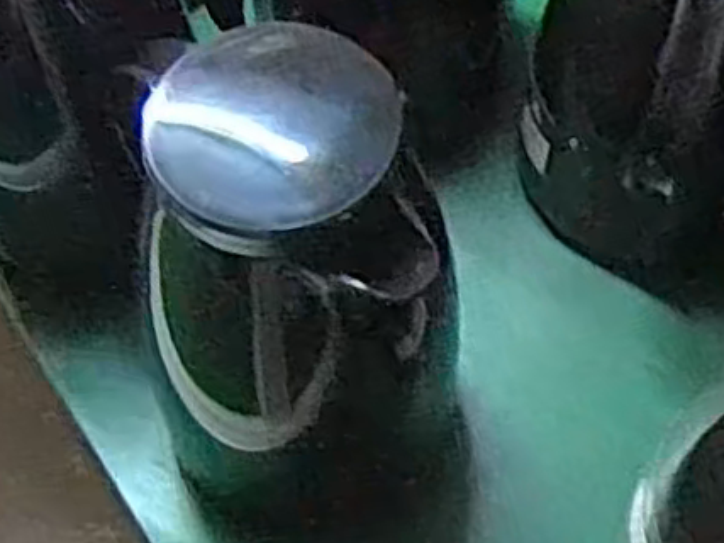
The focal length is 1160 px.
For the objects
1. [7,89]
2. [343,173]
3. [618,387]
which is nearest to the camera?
[343,173]

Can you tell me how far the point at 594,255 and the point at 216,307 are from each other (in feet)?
0.73

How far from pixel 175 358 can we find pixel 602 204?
23.4cm

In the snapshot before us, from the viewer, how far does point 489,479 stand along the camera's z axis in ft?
1.68

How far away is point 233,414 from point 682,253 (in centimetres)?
24.0

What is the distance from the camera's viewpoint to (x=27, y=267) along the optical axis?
0.54m

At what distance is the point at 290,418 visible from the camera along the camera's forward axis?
0.43 m

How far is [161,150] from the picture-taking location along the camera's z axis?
0.34m

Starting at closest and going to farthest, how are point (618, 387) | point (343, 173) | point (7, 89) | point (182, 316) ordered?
point (343, 173) → point (182, 316) → point (7, 89) → point (618, 387)

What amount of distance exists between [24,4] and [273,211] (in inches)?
6.52

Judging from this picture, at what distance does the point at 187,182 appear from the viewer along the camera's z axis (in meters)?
0.34

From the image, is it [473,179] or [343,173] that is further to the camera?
[473,179]

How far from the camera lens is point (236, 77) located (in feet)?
1.18

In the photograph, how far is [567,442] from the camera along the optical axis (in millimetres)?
523

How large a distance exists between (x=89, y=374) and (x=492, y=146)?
0.725ft

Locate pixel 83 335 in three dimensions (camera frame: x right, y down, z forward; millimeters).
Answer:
(-134, 31, 551)

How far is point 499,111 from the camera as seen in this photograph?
555 mm

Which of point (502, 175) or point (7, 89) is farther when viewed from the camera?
point (502, 175)

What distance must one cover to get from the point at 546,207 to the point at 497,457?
12.5 cm

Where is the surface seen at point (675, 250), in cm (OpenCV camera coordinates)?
(14.6, -1.0, 55.1)

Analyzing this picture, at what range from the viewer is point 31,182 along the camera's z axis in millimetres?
498

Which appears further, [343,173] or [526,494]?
[526,494]

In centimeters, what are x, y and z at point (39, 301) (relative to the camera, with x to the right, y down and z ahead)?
(-15.2, 1.4, 54.1)
